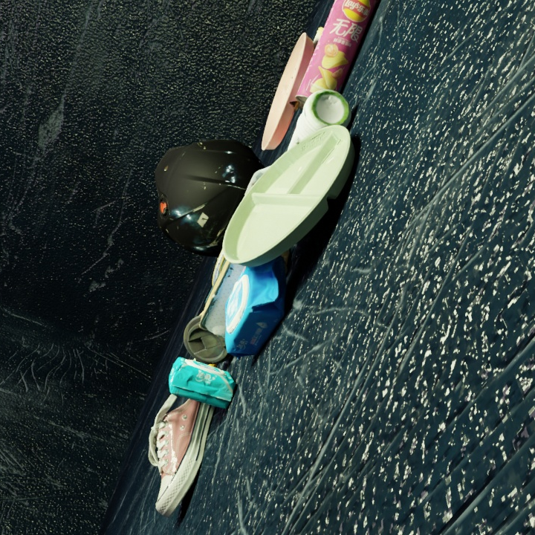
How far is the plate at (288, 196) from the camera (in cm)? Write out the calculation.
Edges: (224, 256), (351, 138)
Physical span ≈ 22.7 cm
Apparent span = √((351 − 224)² + (256 − 138)²) = 173 px
Focal length ≈ 680 px
Depth = focal length × physical span ÷ apparent span = 680 × 22.7 ÷ 173 = 89.2 cm
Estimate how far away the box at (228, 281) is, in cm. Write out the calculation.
Edges: (288, 251), (210, 331)
Physical span ≈ 16.7 cm
Apparent span = √((288 − 210)² + (331 − 251)²) = 112 px
Depth = focal length × physical span ÷ apparent span = 680 × 16.7 ÷ 112 = 101.4 cm
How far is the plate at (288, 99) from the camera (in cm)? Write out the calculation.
Edges: (307, 34), (268, 149)
Physical span ≈ 23.2 cm
Apparent span = √((307 − 268)² + (149 − 34)²) = 121 px
Depth = focal length × physical span ÷ apparent span = 680 × 23.2 ÷ 121 = 130.4 cm
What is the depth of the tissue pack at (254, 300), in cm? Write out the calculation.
Edges: (255, 266), (253, 355)
Physical span ≈ 12.1 cm
Apparent span = √((255 − 253)² + (355 − 266)²) = 89 px
Depth = focal length × physical span ÷ apparent span = 680 × 12.1 ÷ 89 = 92.4 cm
